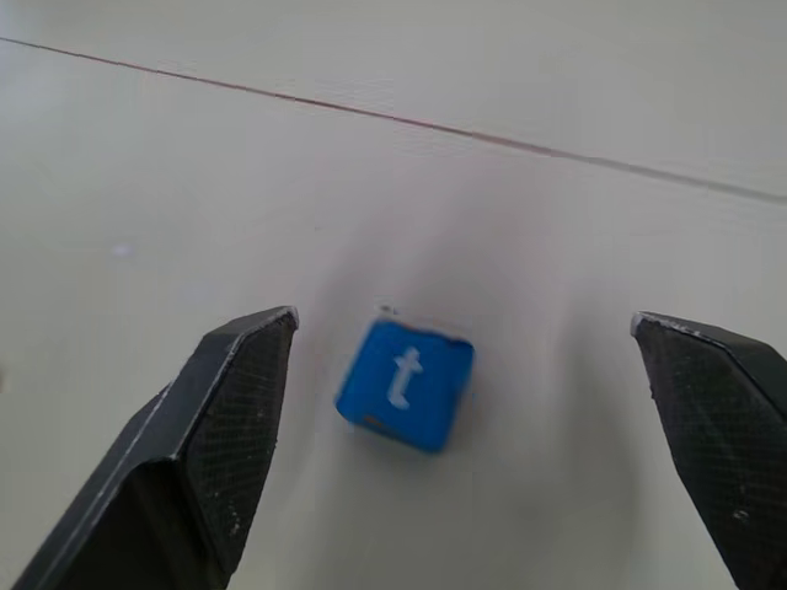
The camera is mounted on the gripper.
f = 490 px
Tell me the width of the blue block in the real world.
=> roughly 28 millimetres
